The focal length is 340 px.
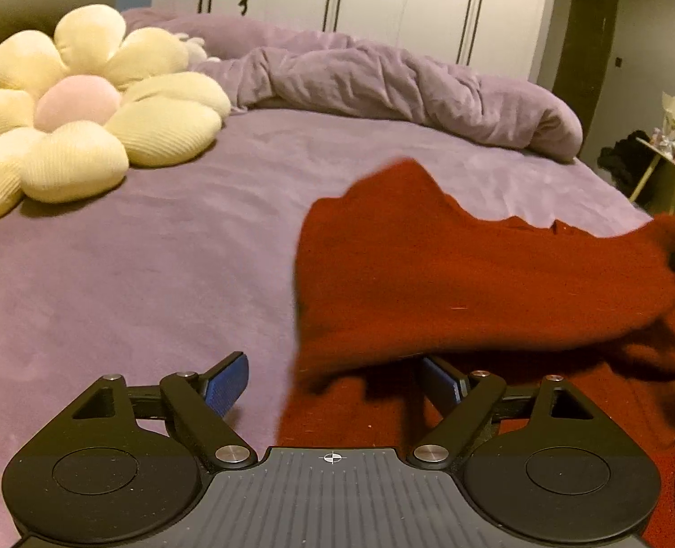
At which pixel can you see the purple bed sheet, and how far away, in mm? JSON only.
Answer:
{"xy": [150, 265], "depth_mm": 235}

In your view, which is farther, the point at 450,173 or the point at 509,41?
the point at 509,41

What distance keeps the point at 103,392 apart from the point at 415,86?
0.793 meters

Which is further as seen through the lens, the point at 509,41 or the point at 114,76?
the point at 509,41

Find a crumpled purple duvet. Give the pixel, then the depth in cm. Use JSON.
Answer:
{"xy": [398, 85], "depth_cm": 67.3}

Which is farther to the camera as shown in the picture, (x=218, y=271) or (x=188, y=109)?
(x=188, y=109)

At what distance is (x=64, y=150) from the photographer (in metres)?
0.267

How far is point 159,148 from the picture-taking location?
14.75 inches

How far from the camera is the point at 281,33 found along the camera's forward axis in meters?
0.781

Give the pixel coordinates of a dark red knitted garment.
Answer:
(465, 284)

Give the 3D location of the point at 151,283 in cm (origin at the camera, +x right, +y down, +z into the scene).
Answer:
(-13.6, 0.7, 22.0)

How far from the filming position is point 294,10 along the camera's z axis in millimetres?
1497

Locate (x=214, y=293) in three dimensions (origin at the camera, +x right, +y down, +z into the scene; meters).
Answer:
(-0.086, 0.013, 0.223)

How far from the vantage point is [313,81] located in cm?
66.1

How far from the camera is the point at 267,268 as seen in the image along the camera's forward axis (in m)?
0.254

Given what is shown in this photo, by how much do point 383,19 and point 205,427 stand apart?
2089 mm

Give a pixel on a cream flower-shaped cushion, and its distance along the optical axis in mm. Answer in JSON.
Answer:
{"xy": [74, 112], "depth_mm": 348}

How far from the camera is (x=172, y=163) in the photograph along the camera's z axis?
0.390 meters

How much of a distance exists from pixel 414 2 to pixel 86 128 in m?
1.905

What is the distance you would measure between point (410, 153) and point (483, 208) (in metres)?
0.183

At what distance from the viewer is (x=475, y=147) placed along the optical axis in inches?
25.49

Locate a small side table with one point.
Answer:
(645,178)
